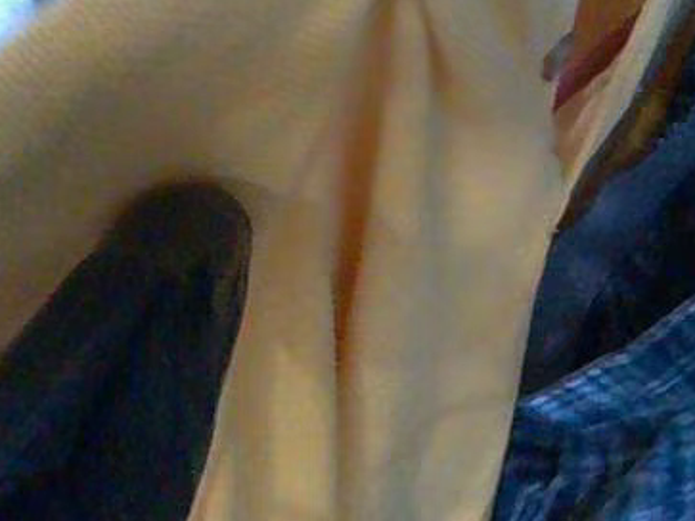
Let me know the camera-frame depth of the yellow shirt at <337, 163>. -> 11 centimeters
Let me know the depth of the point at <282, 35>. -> 9 centimeters
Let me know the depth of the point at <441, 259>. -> 13 centimeters
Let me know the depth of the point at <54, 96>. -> 8 centimeters
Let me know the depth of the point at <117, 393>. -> 7 centimeters
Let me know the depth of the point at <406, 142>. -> 11 centimeters
